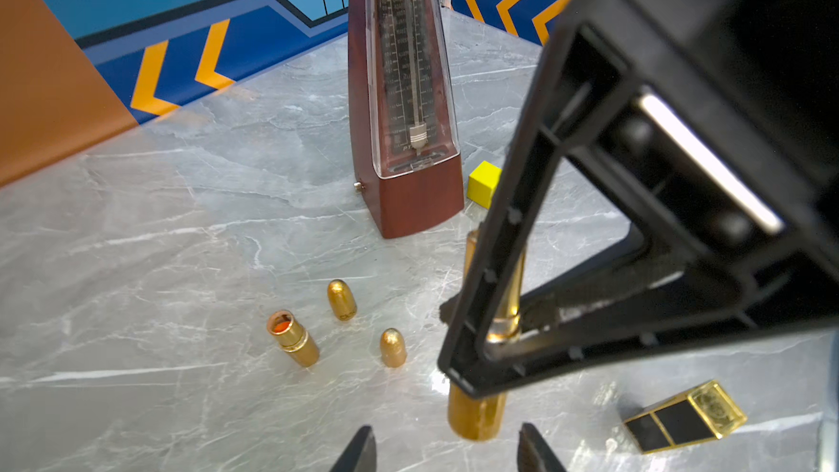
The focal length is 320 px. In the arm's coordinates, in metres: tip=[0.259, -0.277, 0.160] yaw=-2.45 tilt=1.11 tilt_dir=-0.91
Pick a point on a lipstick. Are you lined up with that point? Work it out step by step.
Lipstick: at (477, 415)
Going straight down, the gripper lands at: (449, 440)
Error right in the picture ≈ 0.007 m
Error up in the picture ≈ 0.006 m
Picture right, in the arm's axes = (cos(yaw), sin(yaw)) = (cos(-2.45), sin(-2.45)) = (-0.770, -0.638)
Picture up, in the arm's axes = (-sin(yaw), cos(yaw)) = (0.638, -0.770)
Move = error right × picture right + error up × picture up = 0.007 × (-0.770, -0.638) + 0.006 × (0.638, -0.770) = (-0.002, -0.009) m
Target = tip + move = (0.259, -0.277) + (-0.002, -0.009) = (0.257, -0.286) m
Length of the move = √((-0.002)² + (-0.009)²) = 0.009 m
Lined up (within 0.02 m)? 0.009 < 0.02, so yes
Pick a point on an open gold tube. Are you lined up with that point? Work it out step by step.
Open gold tube: at (292, 338)
Going straight down, the gripper lands at: (449, 440)
Error right in the picture ≈ -0.098 m
Error up in the picture ≈ 0.070 m
Picture right, in the arm's axes = (cos(yaw), sin(yaw)) = (cos(-2.45), sin(-2.45)) = (-0.770, -0.638)
Picture up, in the arm's axes = (-sin(yaw), cos(yaw)) = (0.638, -0.770)
Move = error right × picture right + error up × picture up = -0.098 × (-0.770, -0.638) + 0.070 × (0.638, -0.770) = (0.120, 0.009) m
Target = tip + move = (0.259, -0.277) + (0.120, 0.009) = (0.379, -0.268) m
Length of the move = √(0.120² + 0.009²) = 0.120 m
Lined up (within 0.02 m)? 0.120 ≥ 0.02, so no
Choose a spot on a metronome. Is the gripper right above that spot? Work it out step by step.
Metronome: at (402, 127)
Going straight down, the gripper lands at: (449, 440)
Error right in the picture ≈ -0.035 m
Error up in the picture ≈ 0.216 m
Picture right, in the arm's axes = (cos(yaw), sin(yaw)) = (cos(-2.45), sin(-2.45)) = (-0.770, -0.638)
Picture up, in the arm's axes = (-sin(yaw), cos(yaw)) = (0.638, -0.770)
Move = error right × picture right + error up × picture up = -0.035 × (-0.770, -0.638) + 0.216 × (0.638, -0.770) = (0.165, -0.144) m
Target = tip + move = (0.259, -0.277) + (0.165, -0.144) = (0.424, -0.421) m
Length of the move = √(0.165² + (-0.144)²) = 0.219 m
Lined up (within 0.02 m)? 0.219 ≥ 0.02, so no
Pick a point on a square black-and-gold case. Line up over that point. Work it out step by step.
Square black-and-gold case: at (686, 417)
Going straight down, the gripper lands at: (449, 440)
Error right in the picture ≈ 0.140 m
Error up in the picture ≈ 0.025 m
Picture right, in the arm's axes = (cos(yaw), sin(yaw)) = (cos(-2.45), sin(-2.45)) = (-0.770, -0.638)
Picture up, in the arm's axes = (-sin(yaw), cos(yaw)) = (0.638, -0.770)
Move = error right × picture right + error up × picture up = 0.140 × (-0.770, -0.638) + 0.025 × (0.638, -0.770) = (-0.092, -0.109) m
Target = tip + move = (0.259, -0.277) + (-0.092, -0.109) = (0.167, -0.386) m
Length of the move = √((-0.092)² + (-0.109)²) = 0.143 m
Lined up before moving (within 0.02 m)? 0.143 ≥ 0.02, so no
